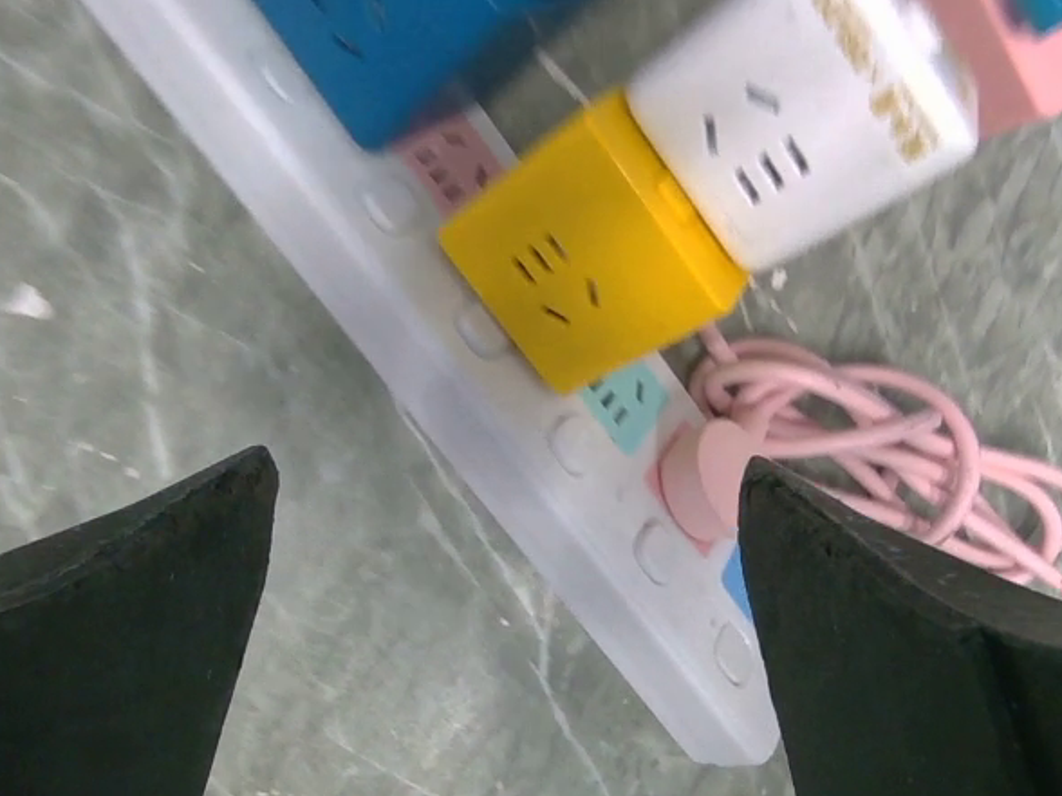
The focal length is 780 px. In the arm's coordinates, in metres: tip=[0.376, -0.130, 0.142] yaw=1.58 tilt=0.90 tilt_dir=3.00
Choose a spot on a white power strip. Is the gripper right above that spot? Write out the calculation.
White power strip: pixel (553, 457)
Going straight down, the gripper lands at: (469, 439)
Gap right in the image ≈ 0.024 m
Gap up in the image ≈ -0.006 m
Image right, in the arm's axes = (cos(yaw), sin(yaw)) = (cos(1.58), sin(1.58)) = (-0.009, 1.000)
Image up, in the arm's axes = (-sin(yaw), cos(yaw)) = (-1.000, -0.009)
Move = gap right × image right + gap up × image up = 0.024 × (-0.009, 1.000) + (-0.006) × (-1.000, -0.009) = (0.006, 0.024) m
New position = tip + move = (0.376, -0.130) + (0.006, 0.024) = (0.382, -0.106) m
Length of the move = √(0.006² + 0.024²) = 0.025 m
Lined up (within 0.02 m)? 0.025 ≥ 0.02, so no
